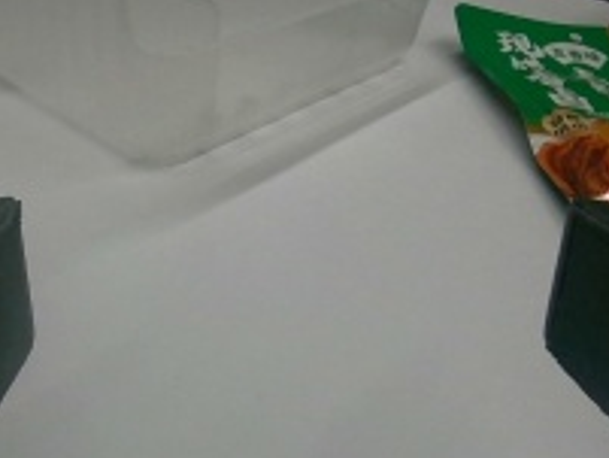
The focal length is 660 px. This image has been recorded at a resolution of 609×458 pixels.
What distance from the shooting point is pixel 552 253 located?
26.4 centimetres

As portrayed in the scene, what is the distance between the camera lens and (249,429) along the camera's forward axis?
0.168 meters

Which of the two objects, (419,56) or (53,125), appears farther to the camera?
(419,56)

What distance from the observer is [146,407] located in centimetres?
16.7

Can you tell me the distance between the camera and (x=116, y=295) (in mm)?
202

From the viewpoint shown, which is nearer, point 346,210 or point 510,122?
point 346,210

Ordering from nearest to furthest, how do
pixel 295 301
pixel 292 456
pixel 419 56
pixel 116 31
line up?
pixel 292 456, pixel 295 301, pixel 116 31, pixel 419 56

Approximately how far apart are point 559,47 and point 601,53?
26mm

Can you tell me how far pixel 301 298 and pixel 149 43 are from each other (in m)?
0.123

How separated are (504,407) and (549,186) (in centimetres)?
15.1

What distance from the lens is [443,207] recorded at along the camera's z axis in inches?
11.02

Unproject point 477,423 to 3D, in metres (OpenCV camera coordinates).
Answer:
(0.047, 0.054, 0.184)

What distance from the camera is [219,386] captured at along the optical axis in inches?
7.02

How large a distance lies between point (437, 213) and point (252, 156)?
0.271 ft

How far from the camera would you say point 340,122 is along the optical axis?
33.4 cm

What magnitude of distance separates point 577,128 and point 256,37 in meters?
0.164

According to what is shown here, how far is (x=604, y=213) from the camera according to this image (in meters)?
0.092

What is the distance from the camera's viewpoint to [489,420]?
0.608 feet

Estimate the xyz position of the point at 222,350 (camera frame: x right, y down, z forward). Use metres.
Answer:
(-0.024, 0.035, 0.190)

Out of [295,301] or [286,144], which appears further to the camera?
[286,144]

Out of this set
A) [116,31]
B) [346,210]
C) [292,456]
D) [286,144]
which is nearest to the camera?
[292,456]

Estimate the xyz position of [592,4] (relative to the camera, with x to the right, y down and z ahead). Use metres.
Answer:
(0.243, -0.191, 0.586)

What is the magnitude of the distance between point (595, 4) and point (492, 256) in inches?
16.74
